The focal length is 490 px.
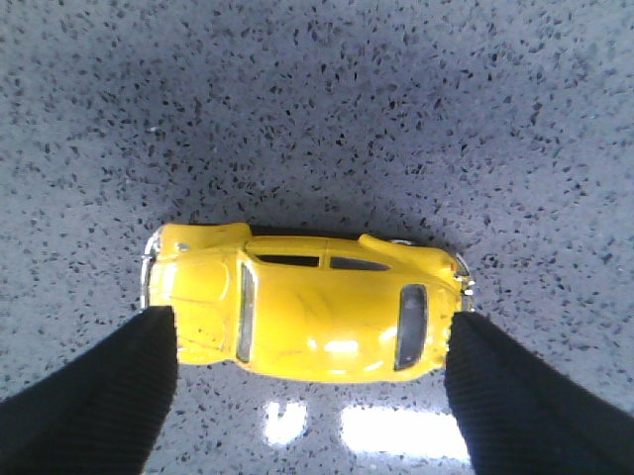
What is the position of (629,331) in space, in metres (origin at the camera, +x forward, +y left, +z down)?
(0.174, -0.111, 0.037)

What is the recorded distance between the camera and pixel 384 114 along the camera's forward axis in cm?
16.8

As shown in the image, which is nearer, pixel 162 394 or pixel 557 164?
pixel 162 394

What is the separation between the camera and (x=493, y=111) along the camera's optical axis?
0.546ft

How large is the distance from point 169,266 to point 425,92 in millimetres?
103

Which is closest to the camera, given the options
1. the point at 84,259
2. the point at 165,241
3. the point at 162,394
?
the point at 162,394

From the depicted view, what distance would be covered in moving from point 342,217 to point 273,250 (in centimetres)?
3.4

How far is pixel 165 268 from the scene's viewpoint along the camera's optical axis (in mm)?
156

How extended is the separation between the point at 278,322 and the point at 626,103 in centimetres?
13.5

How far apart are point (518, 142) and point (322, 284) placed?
85 millimetres

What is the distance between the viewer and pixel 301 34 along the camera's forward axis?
0.547 ft

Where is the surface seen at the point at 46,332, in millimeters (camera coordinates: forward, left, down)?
(185, 101, 40)

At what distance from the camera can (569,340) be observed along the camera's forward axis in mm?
175

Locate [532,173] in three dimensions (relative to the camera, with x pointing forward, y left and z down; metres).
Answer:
(0.168, -0.075, -0.018)

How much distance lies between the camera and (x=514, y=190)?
169 millimetres

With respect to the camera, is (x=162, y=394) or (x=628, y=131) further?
(x=628, y=131)

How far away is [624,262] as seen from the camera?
0.17 metres

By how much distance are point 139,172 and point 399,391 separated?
0.12 m

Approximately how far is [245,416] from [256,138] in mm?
104

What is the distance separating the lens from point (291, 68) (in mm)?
168

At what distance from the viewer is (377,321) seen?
0.466ft

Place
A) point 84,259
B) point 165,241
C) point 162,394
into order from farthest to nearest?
1. point 84,259
2. point 165,241
3. point 162,394

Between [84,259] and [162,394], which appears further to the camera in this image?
[84,259]
